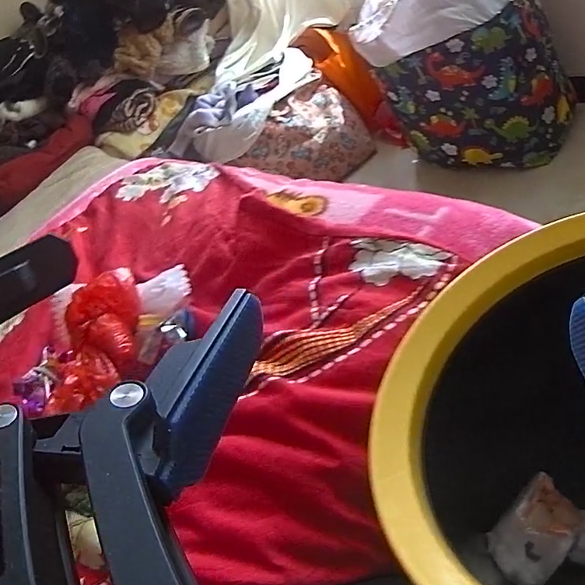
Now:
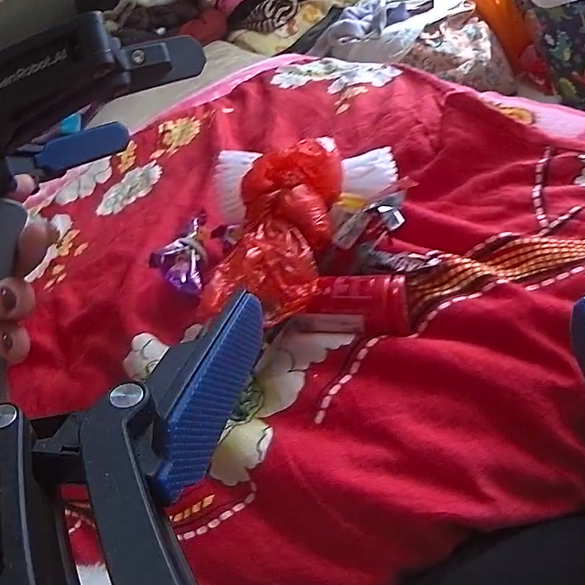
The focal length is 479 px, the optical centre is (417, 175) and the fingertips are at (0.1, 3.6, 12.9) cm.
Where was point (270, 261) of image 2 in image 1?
[85, 384]
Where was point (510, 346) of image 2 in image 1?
[282, 436]
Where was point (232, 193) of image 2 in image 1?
[67, 322]
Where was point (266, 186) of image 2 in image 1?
[79, 318]
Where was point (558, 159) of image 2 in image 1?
[334, 248]
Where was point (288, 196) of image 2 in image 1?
[95, 326]
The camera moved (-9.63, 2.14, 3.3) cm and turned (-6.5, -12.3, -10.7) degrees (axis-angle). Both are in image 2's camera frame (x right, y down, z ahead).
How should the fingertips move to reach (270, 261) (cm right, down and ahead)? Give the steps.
Same point in image 1: (85, 384)
Lens distortion: too large to triangulate
Estimated depth ≈ 25.2 cm
Right of the camera ≈ -8.1 cm
Down from the camera ≈ 4.7 cm
Offset = (right, down, depth) − fingertips = (-8.1, 4.7, 25.2) − (0.1, 3.6, 12.9) = (-8.2, 1.1, 12.3) cm
Would the fingertips close on that exact spot? no
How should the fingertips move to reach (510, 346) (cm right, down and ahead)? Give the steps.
Same point in image 1: (282, 436)
Lens distortion: too large to triangulate
Estimated depth ≈ 23.4 cm
Right of the camera ≈ 4.8 cm
Down from the camera ≈ 8.9 cm
Offset = (right, down, depth) − fingertips = (4.8, 8.9, 23.4) − (0.1, 3.6, 12.9) = (4.7, 5.3, 10.5) cm
Would the fingertips close on that exact spot? no
